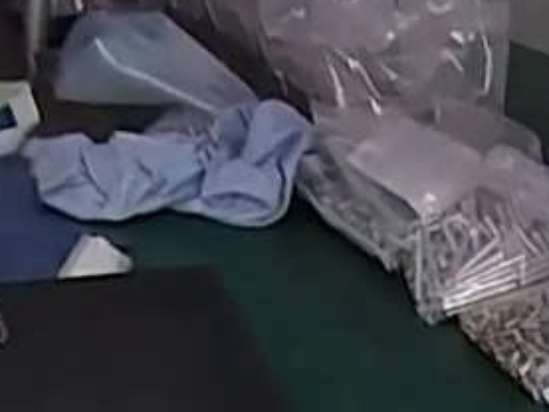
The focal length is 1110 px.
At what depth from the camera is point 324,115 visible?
0.958 meters

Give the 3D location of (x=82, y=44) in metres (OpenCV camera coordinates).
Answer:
(-0.178, -0.152, 1.076)

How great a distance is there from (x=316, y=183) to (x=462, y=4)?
287 mm

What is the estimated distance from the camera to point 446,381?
28.92 inches

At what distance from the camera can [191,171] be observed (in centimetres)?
100.4

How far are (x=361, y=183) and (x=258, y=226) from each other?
111 mm

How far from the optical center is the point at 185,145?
3.462ft

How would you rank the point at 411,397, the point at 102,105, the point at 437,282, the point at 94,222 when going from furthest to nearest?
the point at 102,105, the point at 94,222, the point at 437,282, the point at 411,397

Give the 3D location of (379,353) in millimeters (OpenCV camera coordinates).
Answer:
(74, 103, 775)

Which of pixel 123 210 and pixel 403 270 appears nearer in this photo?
pixel 403 270

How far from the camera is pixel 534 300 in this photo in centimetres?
76.9

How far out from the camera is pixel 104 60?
1086 millimetres

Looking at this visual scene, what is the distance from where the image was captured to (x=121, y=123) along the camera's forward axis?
1152 millimetres

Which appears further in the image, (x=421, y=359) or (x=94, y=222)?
(x=94, y=222)

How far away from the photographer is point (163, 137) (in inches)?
43.73

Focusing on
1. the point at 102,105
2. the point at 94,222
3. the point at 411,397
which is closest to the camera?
the point at 411,397

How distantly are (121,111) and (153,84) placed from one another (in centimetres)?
5.8

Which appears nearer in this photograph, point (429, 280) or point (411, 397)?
point (411, 397)

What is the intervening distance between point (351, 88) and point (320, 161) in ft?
0.622

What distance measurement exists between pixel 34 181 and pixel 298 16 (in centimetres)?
36.0

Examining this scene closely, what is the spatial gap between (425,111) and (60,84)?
1.199ft

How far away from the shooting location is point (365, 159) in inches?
36.48

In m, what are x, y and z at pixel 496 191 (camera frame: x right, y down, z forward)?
(0.171, -0.011, 0.843)
